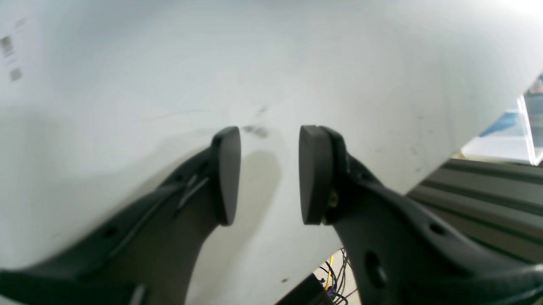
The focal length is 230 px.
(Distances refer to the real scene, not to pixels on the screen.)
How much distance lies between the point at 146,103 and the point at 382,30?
14.5 centimetres

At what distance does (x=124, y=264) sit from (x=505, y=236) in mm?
246

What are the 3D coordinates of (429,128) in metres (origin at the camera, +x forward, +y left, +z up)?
(0.161, -0.108, 0.019)

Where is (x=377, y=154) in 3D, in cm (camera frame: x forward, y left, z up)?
(15.4, -6.7, 0.0)

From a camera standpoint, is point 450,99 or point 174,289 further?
point 450,99

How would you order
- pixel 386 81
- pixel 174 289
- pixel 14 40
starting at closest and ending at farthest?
pixel 174 289 < pixel 14 40 < pixel 386 81

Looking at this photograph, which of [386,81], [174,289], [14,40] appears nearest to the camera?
[174,289]

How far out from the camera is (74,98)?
10.9cm

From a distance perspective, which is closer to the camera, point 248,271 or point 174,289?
point 174,289

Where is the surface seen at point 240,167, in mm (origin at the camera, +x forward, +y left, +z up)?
(132, 20, -7)

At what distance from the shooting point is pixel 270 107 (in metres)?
0.132

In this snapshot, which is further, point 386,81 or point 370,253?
point 386,81

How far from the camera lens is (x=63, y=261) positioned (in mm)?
49

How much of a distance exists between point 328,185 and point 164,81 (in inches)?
3.78

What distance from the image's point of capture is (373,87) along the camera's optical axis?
0.482ft

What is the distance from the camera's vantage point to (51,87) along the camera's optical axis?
0.348 ft

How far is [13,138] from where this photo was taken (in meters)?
0.105

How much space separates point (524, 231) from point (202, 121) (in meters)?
0.235

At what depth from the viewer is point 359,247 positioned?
0.263ft

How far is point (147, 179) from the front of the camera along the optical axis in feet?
0.394

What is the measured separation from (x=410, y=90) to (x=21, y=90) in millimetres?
214

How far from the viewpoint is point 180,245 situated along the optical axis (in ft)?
0.247

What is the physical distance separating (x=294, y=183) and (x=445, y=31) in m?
0.146
